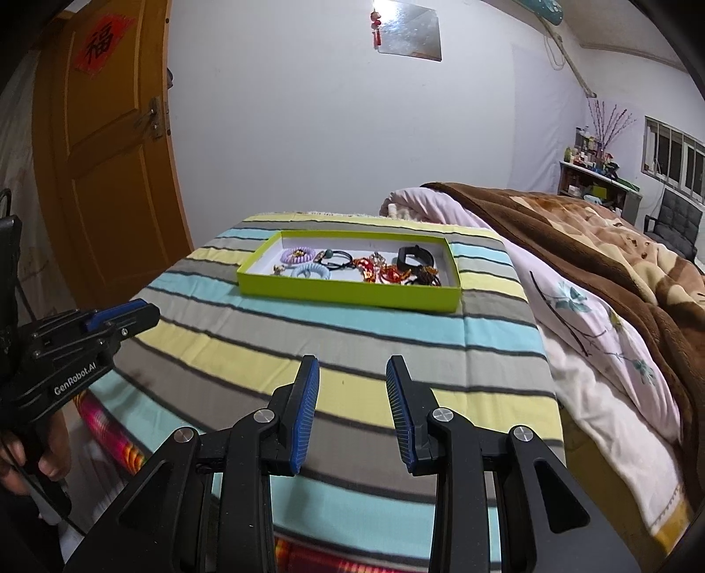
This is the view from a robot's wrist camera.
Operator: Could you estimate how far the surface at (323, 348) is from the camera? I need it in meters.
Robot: 0.266 meters
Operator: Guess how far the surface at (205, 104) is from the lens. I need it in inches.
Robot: 38.1 inches
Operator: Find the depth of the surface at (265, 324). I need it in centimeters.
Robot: 29.9 centimeters
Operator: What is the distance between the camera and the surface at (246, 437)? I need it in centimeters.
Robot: 6.7 centimeters
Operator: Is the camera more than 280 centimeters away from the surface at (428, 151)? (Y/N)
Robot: N
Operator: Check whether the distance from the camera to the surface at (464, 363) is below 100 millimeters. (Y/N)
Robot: N
